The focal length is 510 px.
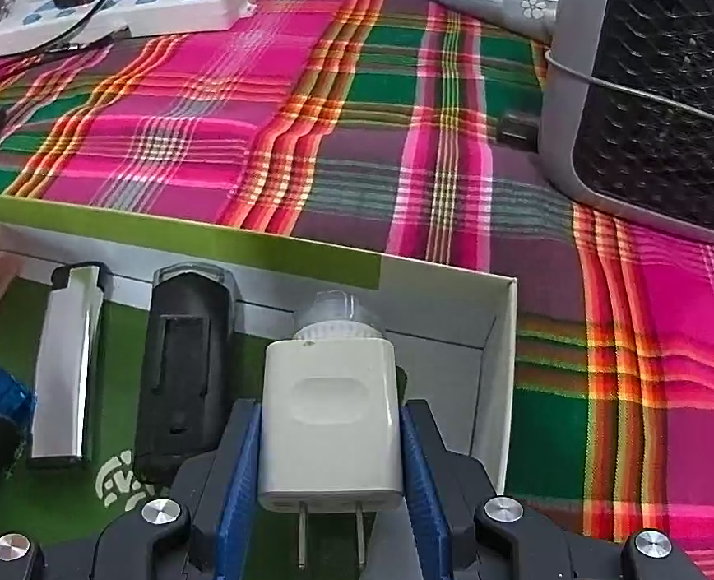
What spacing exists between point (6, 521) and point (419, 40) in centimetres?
33.9

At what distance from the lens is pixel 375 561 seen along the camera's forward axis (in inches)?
4.62

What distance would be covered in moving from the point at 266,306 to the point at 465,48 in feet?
0.775

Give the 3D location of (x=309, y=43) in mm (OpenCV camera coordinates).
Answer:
(-29, -161, 301)

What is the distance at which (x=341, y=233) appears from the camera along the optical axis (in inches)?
7.56

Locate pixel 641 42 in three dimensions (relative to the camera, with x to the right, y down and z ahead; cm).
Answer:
(9.8, -8.3, 13.7)

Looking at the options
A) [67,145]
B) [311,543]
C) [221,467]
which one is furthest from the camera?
[67,145]

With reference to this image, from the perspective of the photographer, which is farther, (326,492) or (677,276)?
(677,276)

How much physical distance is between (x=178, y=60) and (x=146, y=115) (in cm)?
7.5

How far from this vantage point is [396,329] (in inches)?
6.21

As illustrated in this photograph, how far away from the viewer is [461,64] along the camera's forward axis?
0.285m

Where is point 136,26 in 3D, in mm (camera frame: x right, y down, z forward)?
(-164, -200, 319)

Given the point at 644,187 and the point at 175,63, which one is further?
the point at 175,63

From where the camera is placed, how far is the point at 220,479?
8.6 cm

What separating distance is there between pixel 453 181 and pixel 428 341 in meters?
0.079

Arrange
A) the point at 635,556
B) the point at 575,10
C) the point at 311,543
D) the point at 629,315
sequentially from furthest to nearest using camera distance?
the point at 629,315, the point at 575,10, the point at 311,543, the point at 635,556

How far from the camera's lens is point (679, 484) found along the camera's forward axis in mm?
127

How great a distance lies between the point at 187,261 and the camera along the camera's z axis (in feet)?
0.511

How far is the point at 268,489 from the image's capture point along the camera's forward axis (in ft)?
0.339

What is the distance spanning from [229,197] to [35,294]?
0.090 metres

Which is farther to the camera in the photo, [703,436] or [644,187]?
[644,187]

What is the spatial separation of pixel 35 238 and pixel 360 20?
268 mm

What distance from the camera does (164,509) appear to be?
0.076 meters
